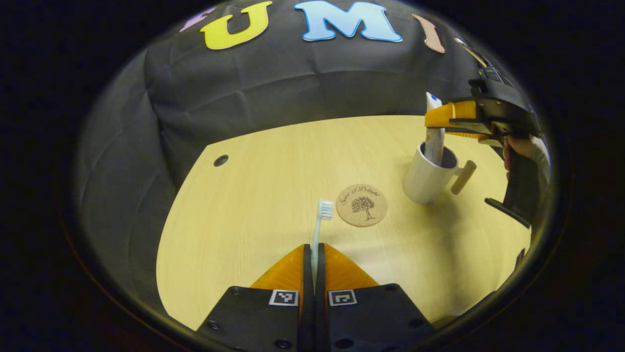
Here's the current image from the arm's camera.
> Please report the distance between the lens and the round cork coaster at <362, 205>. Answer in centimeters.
About 31.7 cm.
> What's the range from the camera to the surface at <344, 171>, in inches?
About 15.5 in.
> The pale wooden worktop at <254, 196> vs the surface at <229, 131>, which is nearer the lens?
The pale wooden worktop at <254, 196>.
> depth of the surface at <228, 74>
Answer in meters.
About 0.447 m.
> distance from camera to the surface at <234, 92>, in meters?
About 0.518 m.
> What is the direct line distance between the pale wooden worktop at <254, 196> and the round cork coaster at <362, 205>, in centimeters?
About 25.7 cm.
